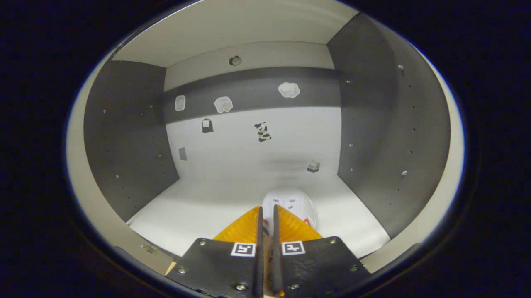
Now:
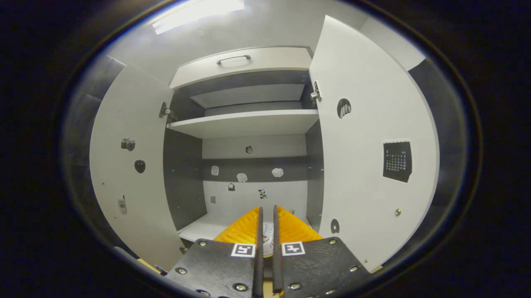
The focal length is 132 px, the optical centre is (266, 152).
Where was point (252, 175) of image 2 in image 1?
[242, 98]
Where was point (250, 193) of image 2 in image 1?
[241, 132]
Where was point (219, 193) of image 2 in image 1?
[190, 139]
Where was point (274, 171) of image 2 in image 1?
[282, 88]
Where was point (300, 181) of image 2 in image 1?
[330, 109]
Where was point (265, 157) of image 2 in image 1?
[263, 67]
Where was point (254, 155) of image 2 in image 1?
[244, 67]
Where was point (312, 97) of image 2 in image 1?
out of view
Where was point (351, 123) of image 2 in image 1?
out of view
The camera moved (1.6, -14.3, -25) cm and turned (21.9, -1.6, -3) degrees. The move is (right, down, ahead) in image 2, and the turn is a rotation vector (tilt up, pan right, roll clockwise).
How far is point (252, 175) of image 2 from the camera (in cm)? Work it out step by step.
Match in image 1: (242, 98)
Lens distortion: too large to triangulate
Estimated depth ≈ 57.1 cm
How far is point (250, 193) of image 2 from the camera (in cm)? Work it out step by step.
Match in image 1: (241, 132)
Lens distortion: too large to triangulate
Estimated depth ≈ 56.2 cm
